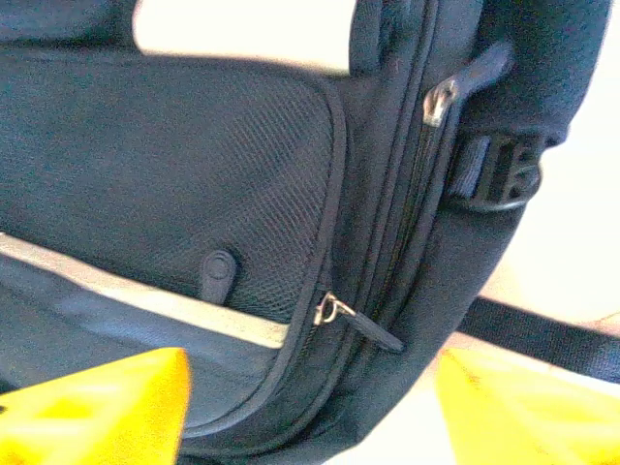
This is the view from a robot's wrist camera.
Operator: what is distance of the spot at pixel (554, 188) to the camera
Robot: 20 cm
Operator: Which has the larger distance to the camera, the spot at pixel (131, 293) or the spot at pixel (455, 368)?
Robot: the spot at pixel (131, 293)
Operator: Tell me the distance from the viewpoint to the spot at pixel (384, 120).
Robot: 16 cm
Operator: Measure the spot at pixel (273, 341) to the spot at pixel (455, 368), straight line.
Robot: 8 cm
